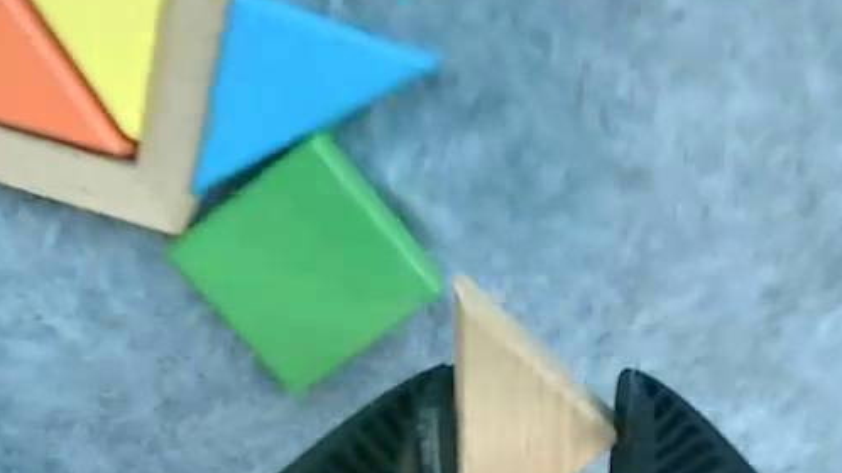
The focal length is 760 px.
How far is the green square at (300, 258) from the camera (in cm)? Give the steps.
True span ≈ 3.6 cm
Edges: (243, 187), (369, 344)
Span in the image = √((369 − 243)² + (344 − 187)²) = 201 px
Distance from the camera = focal length × true span ÷ span in the image = 760 × 3.6 ÷ 201 = 13.6 cm
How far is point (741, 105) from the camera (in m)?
0.139
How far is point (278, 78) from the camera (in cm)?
12.5
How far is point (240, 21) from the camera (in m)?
0.122
